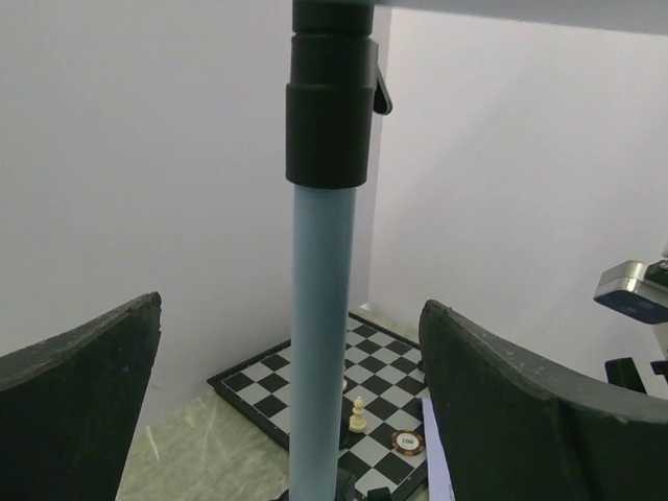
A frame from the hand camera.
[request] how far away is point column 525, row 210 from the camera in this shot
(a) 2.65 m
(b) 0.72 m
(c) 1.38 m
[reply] (b)
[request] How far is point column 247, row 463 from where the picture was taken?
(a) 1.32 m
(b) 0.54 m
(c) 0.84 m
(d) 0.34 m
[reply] (b)
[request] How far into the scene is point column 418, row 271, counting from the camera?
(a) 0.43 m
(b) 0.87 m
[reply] (b)
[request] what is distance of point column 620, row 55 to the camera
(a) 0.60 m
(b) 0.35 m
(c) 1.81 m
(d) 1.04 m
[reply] (a)
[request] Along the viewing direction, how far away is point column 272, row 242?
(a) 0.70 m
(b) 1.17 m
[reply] (a)
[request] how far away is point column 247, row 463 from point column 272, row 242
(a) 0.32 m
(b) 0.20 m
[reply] (a)
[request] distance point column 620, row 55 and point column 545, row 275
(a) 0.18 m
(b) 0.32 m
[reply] (b)
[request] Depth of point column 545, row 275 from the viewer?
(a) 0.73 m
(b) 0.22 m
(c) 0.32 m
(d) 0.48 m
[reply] (a)
